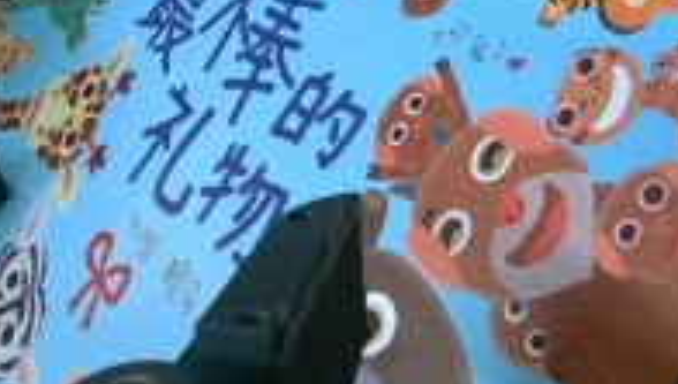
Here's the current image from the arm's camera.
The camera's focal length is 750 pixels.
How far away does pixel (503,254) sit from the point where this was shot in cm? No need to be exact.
12 cm
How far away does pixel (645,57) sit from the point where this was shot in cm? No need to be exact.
12 cm
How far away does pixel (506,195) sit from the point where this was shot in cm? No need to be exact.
13 cm
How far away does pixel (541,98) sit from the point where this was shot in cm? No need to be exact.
13 cm
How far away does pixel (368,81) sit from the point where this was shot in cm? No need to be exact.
16 cm
